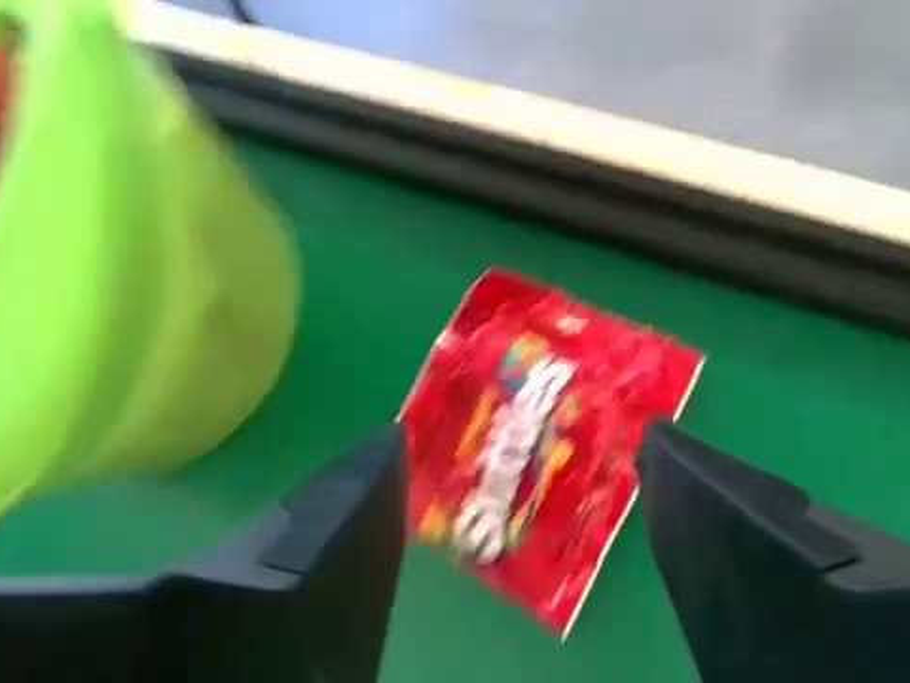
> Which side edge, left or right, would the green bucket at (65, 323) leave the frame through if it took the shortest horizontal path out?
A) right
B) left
B
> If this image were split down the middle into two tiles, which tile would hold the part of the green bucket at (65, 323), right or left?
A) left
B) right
A
